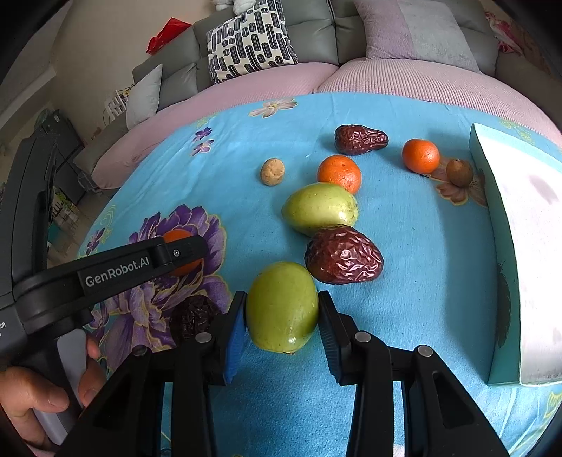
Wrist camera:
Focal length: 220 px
With only the camera's flash lighting them and equally reflective surfaces, which should I tell someone will look brighter, the tan nut seen at [272, 171] or the wrinkled red date seen at [343, 254]? Answer: the wrinkled red date
From which side of the photo should a sideways-moving cover start so that the wrinkled red date seen at [343, 254] stays visible longer than the small brown fruit seen at [459, 172], left or right? Answer: right
Counting items across the picture from one side, which side, left or right, should you count from for the small brown fruit seen at [459, 172] to be counted before the wrinkled red date seen at [343, 254]? Answer: right
Would the lens need a longer focus distance for the wrinkled red date seen at [343, 254] than for the tan nut seen at [272, 171]? Answer: no
